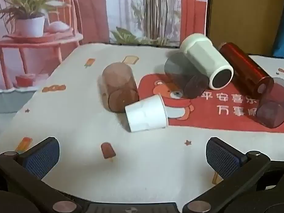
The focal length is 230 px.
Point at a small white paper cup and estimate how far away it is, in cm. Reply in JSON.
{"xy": [147, 113], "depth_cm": 38.3}
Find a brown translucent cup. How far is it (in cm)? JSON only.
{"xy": [119, 87], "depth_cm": 42.7}
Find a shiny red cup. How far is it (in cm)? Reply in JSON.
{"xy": [247, 69], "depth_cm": 48.3}
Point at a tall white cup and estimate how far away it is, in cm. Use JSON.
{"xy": [207, 61], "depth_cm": 48.2}
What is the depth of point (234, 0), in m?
0.690
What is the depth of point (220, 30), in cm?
79.2
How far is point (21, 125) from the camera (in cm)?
42.9
